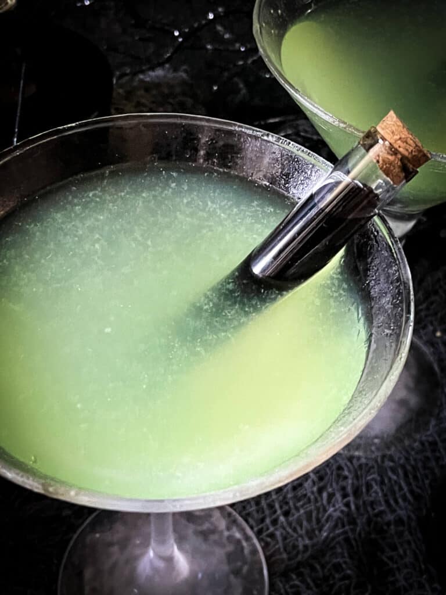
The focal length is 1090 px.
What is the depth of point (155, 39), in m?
0.468
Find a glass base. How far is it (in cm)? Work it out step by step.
Pixel: (403, 403)
Endpoints: (364, 453), (432, 361)
Size in pixels = sqrt((432 - 364)**2 + (453 - 361)**2) = 114 px
True size ~ 4.2 cm
Depth = focal length * true size / size in pixels = 1090 * 4.2 / 114 = 40.2 cm
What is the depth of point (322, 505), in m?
0.366
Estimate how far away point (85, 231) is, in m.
0.327
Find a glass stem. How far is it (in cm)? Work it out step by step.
Pixel: (162, 535)
Endpoints: (159, 512), (165, 559)
Size in pixels = sqrt((165 - 159)**2 + (559 - 512)**2) = 47 px
True size ~ 1.5 cm
Depth = focal length * true size / size in pixels = 1090 * 1.5 / 47 = 34.8 cm
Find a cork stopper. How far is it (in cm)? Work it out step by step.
Pixel: (395, 149)
Endpoints: (377, 125), (414, 175)
Size in pixels = sqrt((414 - 377)**2 + (175 - 125)**2) = 62 px
True size ~ 1.6 cm
Depth = focal length * true size / size in pixels = 1090 * 1.6 / 62 = 28.1 cm
